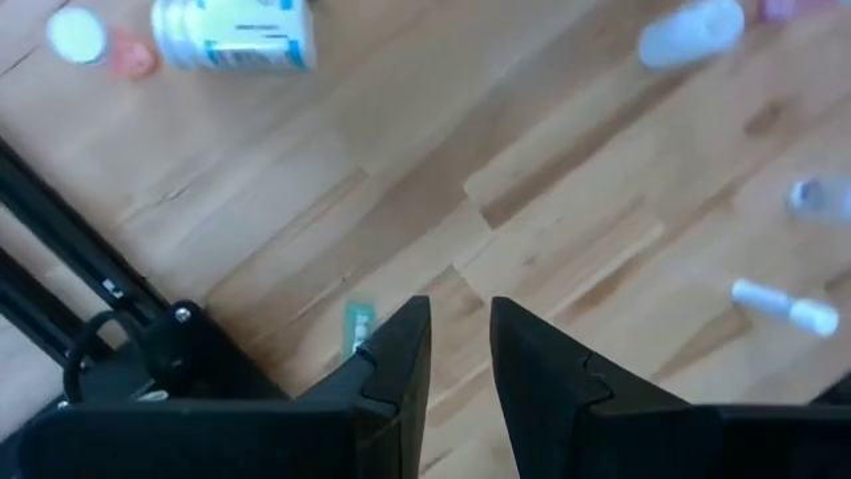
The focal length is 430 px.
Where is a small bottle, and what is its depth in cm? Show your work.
Position in the image: (819, 194)
Edge pixels: (819, 178), (819, 218)
Size in pixels = 218 − 178 = 40 px
Actual size ≈ 3.4 cm
Distance from the camera = focal length × actual size ÷ size in pixels = 430 × 3.4 ÷ 40 = 36.5 cm
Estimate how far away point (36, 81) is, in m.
0.275
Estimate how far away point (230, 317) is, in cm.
32.2
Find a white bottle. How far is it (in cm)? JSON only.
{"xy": [698, 32], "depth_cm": 25.9}
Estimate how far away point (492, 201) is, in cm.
32.7
